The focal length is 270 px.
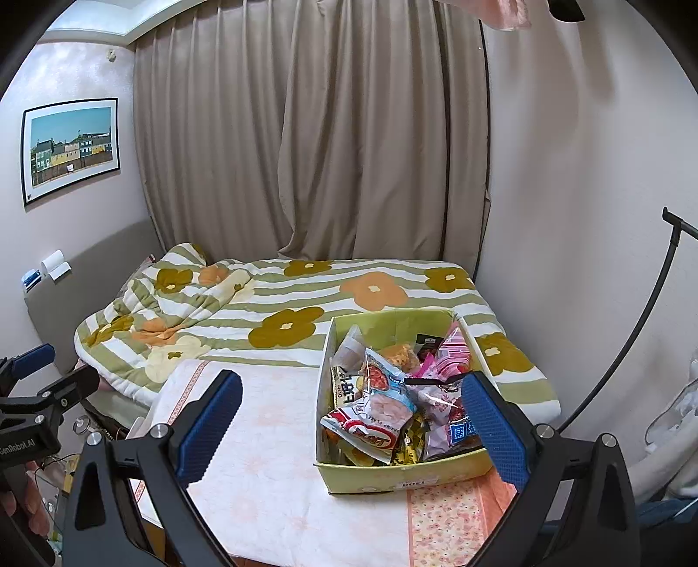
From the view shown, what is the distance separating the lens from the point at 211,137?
1.234m

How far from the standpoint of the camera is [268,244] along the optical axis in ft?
5.371

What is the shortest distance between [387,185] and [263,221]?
78.2 centimetres

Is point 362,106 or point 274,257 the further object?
point 274,257

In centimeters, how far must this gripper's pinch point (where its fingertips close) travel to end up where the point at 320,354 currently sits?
69.7

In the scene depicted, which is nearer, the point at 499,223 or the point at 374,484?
the point at 374,484

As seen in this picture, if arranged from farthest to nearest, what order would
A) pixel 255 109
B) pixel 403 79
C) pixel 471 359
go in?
pixel 255 109 → pixel 403 79 → pixel 471 359

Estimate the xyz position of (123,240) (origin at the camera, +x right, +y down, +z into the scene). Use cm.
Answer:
(-139.2, -34.9, 117.3)

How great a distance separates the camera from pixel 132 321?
2.868 ft

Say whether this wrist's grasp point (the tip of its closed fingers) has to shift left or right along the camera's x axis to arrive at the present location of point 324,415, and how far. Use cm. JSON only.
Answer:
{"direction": "left", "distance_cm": 3.6}

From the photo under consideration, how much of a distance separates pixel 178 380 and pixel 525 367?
36.48 inches

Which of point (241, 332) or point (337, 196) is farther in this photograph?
point (337, 196)

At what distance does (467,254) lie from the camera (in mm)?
1503

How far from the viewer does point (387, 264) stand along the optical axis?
1.366m

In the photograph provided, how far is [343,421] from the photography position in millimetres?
314

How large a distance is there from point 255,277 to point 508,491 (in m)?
1.409

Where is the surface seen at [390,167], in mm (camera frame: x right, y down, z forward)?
(212, -685, 1283)

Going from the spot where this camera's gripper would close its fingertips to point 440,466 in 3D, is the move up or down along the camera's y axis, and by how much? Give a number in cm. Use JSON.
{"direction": "down", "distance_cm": 16.2}

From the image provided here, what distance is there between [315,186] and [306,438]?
52.07 inches

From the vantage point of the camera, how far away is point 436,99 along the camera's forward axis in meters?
1.083

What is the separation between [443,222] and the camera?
1.509m

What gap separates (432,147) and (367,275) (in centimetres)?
80.1

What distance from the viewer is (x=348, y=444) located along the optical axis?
336 millimetres

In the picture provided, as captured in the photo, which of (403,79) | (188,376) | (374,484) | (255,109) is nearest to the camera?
(374,484)

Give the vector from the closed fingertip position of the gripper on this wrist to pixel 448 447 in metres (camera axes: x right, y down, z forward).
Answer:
(0.114, 0.138, 0.133)

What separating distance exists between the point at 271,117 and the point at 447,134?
38.69 inches

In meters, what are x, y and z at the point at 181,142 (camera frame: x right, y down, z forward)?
(-1.055, -0.974, 1.219)
